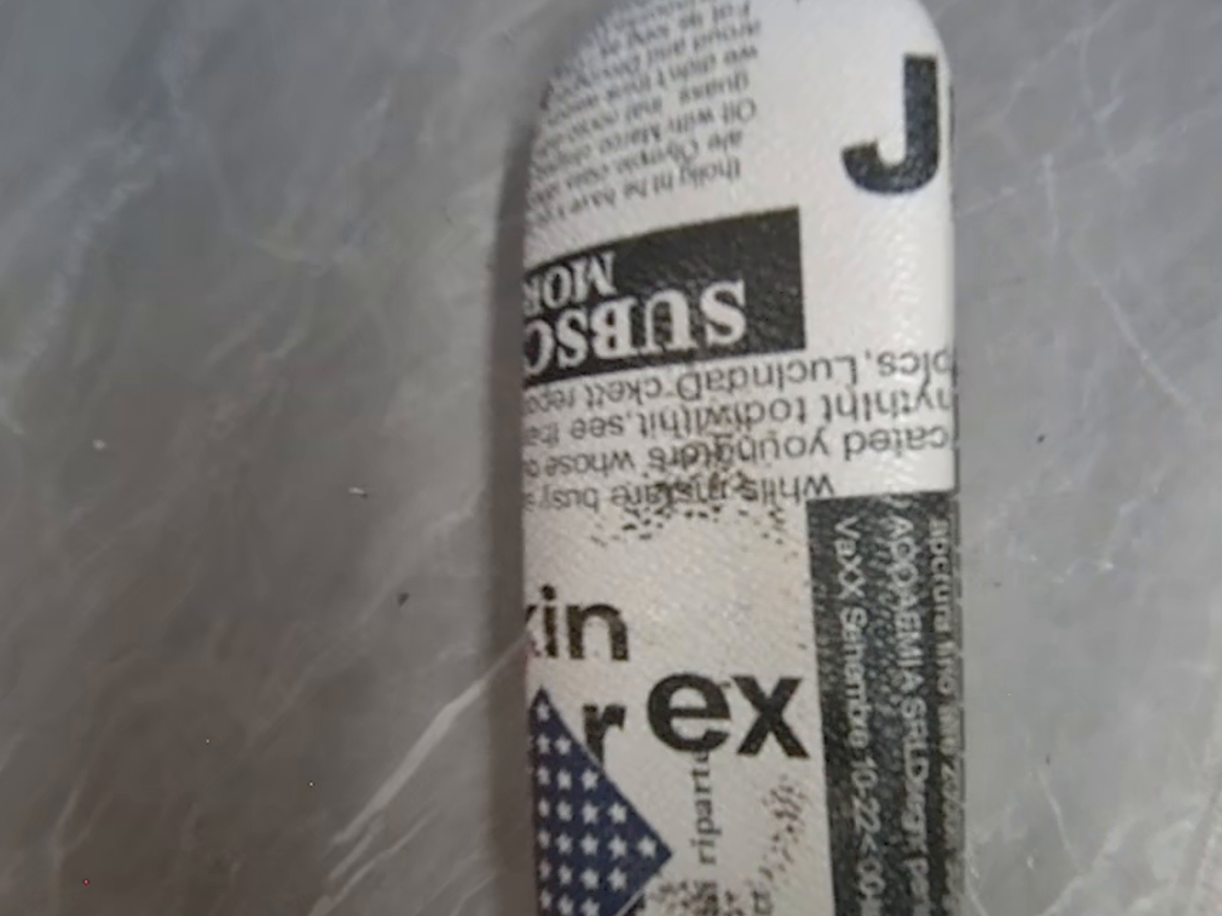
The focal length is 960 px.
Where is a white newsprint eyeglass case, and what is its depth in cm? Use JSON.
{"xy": [741, 540], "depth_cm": 11.7}
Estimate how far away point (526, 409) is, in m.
0.14
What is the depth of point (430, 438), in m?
0.17
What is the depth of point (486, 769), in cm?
16.6
